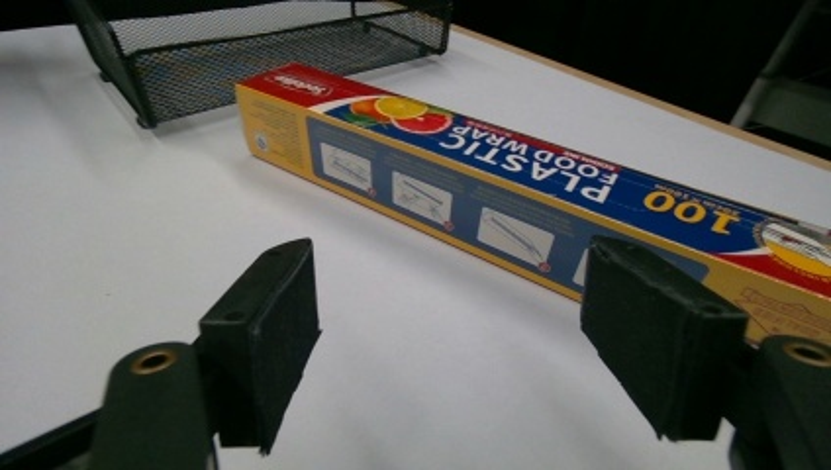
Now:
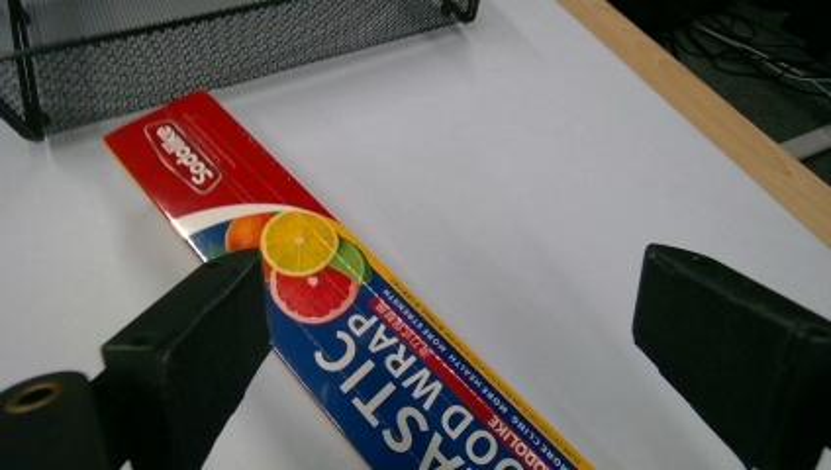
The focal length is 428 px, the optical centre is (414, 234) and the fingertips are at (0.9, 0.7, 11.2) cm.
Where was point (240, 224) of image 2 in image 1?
[357, 104]
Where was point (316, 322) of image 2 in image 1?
[432, 132]
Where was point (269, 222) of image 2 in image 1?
[376, 101]
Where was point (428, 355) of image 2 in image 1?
[511, 135]
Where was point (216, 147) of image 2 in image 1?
[320, 80]
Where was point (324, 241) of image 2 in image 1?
[417, 105]
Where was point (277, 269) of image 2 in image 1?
[393, 117]
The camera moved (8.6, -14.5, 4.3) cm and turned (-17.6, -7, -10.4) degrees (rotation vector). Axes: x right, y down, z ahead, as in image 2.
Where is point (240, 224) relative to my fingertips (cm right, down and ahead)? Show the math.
Match in image 1: (357, 104)
Lens distortion: small
Without the rotation = (357, 104) rotated by (17.6, 7, 10.4) degrees = (446, -63)
Parallax in y = -63 - 224 = -287 px
Pixels from centre = -63 - 234 = -297 px
Depth = (focal length * move down - pixels from centre * move ahead) / parallax = (428 * (-14.5) - (-297) * 4.3) / (-287) = (-6206 - (-1277.1)) / (-287) = -4928.9 / (-287) = 17.2 cm
Right of the camera = (x - centre x) * depth / focal length = (240 - 414) * 17.2 / 428 = -7.0 cm
Down from the camera = (y - centre y) * depth / focal length = (224 - 234) * 17.2 / 428 = -0.4 cm
From the fingertips = (right, down, depth) - fingertips = (-7.0, -0.4, 17.2) - (0.9, 0.7, 11.2) = (-7.9, -1.1, 6.0) cm
Between the fingers? no
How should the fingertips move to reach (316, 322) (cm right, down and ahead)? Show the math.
Match in image 1: (432, 132)
Lens distortion: small
Without the rotation = (432, 132) rotated by (17.6, 7, 10.4) degrees = (525, -15)
Parallax in y = -15 - 322 = -337 px
Pixels from centre = -15 - 234 = -249 px
Depth = (focal length * move down - pixels from centre * move ahead) / parallax = (428 * (-14.5) - (-249) * 4.3) / (-337) = (-6206 - (-1070.7)) / (-337) = -5135.3 / (-337) = 15.2 cm
Right of the camera = (x - centre x) * depth / focal length = (316 - 414) * 15.2 / 428 = -3.5 cm
Down from the camera = (y - centre y) * depth / focal length = (322 - 234) * 15.2 / 428 = 3.1 cm
From the fingertips = (right, down, depth) - fingertips = (-3.5, 3.1, 15.2) - (0.9, 0.7, 11.2) = (-4.4, 2.4, 4.0) cm
Between the fingers? no
